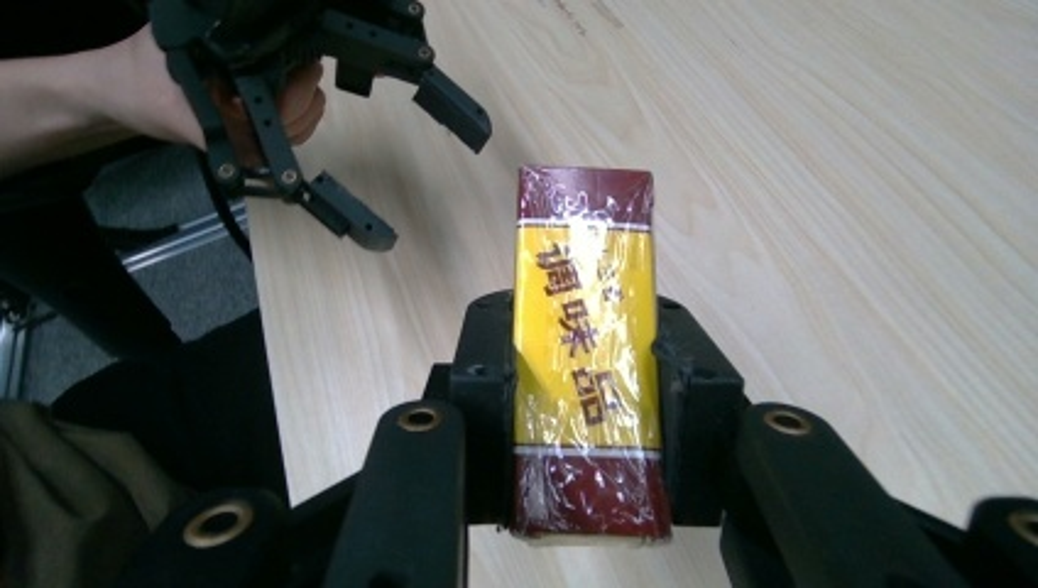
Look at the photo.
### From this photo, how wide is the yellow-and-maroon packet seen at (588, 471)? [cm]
Around 2 centimetres across.

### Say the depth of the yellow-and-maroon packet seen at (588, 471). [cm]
It's about 8 centimetres away.

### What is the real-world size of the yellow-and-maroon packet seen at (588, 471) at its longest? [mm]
64 millimetres, roughly.

